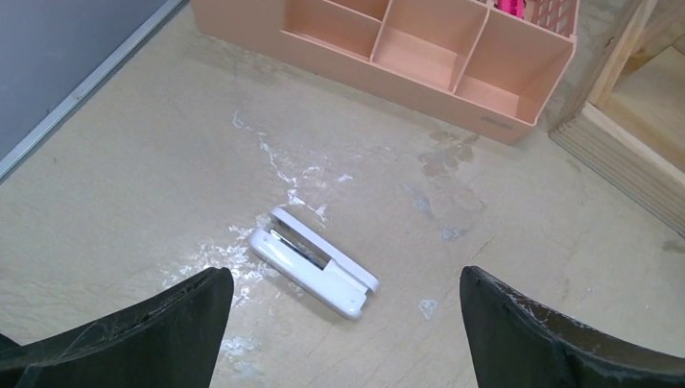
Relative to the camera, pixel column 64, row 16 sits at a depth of 0.349 m.
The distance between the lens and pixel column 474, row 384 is 0.331 m.
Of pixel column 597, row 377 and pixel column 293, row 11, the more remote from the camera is pixel column 293, row 11.
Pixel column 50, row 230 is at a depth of 0.324 m.
